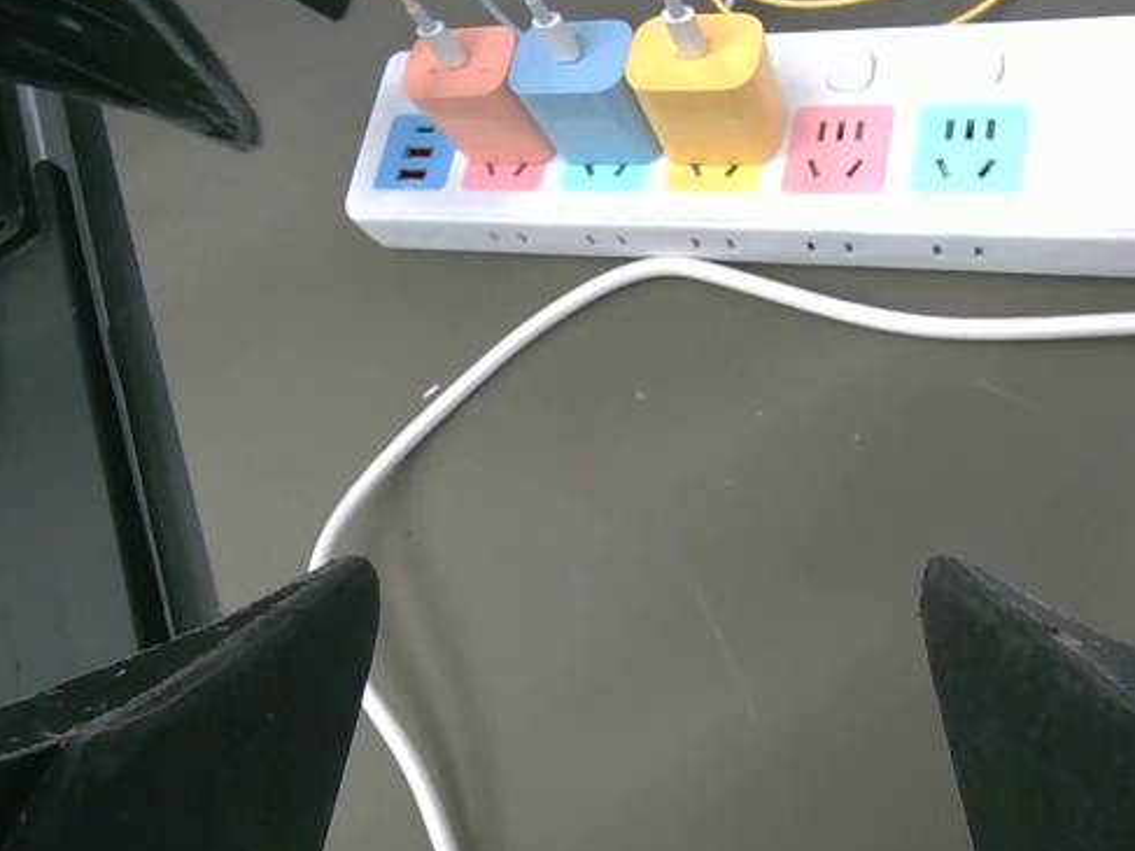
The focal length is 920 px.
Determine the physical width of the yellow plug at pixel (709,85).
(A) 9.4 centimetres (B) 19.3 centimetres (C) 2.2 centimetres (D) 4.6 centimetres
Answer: D
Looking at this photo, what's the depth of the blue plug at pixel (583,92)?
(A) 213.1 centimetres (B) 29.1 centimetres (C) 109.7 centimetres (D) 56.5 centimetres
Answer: B
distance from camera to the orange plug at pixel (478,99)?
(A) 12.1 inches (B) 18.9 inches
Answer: A
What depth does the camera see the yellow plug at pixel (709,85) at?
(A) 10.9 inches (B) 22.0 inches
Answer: A
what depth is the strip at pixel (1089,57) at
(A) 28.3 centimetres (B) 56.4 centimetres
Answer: A
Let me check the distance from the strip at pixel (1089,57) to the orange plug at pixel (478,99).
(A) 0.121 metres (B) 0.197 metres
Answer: B
